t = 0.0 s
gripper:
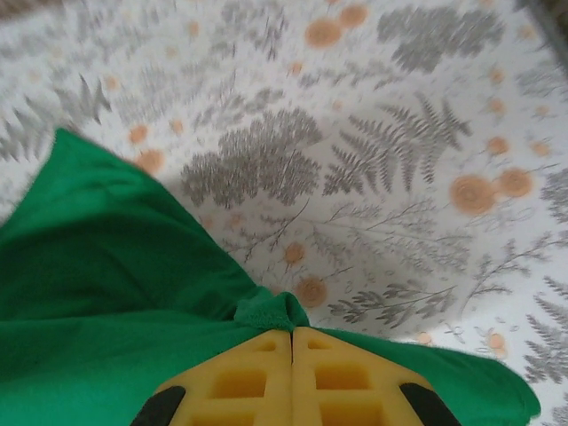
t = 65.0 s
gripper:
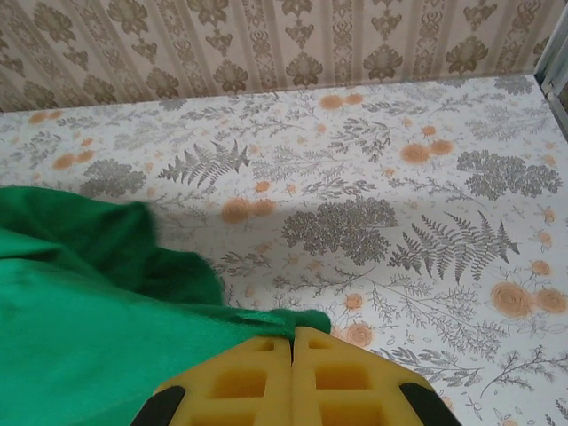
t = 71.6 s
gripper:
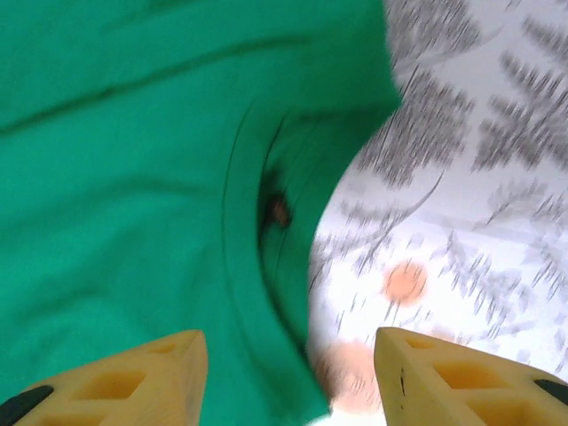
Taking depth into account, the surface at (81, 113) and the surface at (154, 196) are 77 millimeters apart.
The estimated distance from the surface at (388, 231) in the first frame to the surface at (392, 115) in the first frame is 121 millimeters.
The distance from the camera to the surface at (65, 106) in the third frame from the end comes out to 406 millimeters.
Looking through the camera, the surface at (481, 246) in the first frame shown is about 309 millimeters away.
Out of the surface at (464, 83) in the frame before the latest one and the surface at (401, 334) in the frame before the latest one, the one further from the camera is the surface at (464, 83) in the frame before the latest one.
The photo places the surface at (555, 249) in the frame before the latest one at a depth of 410 millimeters.
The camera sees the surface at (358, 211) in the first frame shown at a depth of 331 millimeters.
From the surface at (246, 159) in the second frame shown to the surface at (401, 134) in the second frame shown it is 251 millimeters.
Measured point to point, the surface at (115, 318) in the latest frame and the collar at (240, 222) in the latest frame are 101 millimeters apart.
